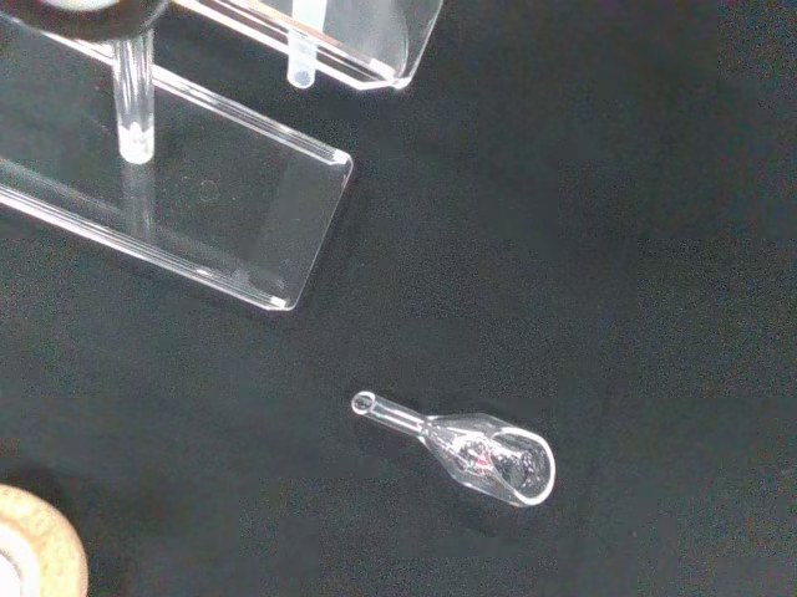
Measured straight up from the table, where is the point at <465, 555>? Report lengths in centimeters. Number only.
0.0
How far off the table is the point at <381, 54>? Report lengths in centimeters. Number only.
19.0
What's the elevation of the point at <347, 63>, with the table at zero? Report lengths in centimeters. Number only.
18.8
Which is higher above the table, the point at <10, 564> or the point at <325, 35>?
point at <325, 35>
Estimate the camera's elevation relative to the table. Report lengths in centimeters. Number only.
36.3
